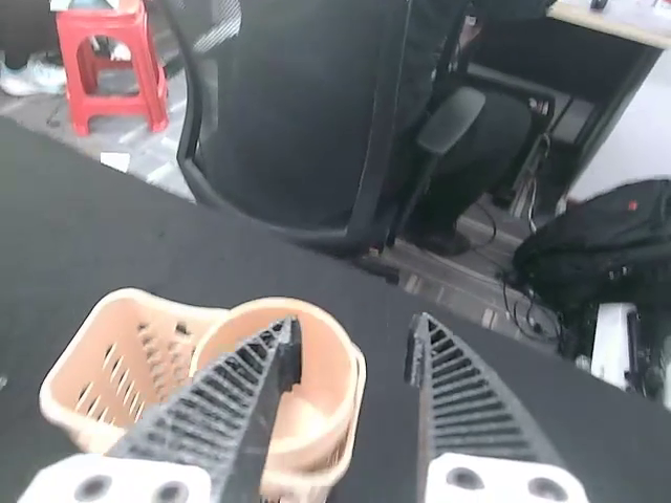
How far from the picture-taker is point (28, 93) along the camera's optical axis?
1674 millimetres

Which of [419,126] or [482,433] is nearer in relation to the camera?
[482,433]

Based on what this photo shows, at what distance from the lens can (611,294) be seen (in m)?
0.95

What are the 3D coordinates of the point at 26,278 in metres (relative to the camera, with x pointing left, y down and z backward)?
(0.274, 0.030, -0.433)

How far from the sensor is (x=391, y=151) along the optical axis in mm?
637

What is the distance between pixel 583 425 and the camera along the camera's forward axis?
1.276ft

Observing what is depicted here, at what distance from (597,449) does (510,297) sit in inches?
31.68

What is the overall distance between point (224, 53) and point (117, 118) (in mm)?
1114

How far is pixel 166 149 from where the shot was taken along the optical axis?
1.52 m

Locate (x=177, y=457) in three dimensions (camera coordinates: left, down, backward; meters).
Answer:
(0.026, 0.037, -0.083)

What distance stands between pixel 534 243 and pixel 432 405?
3.650 feet

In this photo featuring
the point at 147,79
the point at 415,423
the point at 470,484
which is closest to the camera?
the point at 470,484

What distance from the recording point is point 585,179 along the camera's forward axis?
4.120ft

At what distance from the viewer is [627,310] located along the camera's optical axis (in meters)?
0.91

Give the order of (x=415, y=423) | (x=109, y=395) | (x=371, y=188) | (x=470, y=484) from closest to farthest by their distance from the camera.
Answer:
(x=470, y=484), (x=109, y=395), (x=415, y=423), (x=371, y=188)

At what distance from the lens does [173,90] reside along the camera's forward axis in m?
1.74

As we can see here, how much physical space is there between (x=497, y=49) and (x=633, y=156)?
0.44 m

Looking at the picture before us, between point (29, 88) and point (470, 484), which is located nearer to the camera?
point (470, 484)

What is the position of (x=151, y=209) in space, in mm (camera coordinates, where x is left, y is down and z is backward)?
(186, -38, -499)

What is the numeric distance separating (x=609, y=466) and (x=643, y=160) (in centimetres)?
101.3

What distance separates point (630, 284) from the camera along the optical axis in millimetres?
912

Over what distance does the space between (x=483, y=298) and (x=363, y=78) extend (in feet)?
2.40

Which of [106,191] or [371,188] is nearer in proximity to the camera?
[106,191]
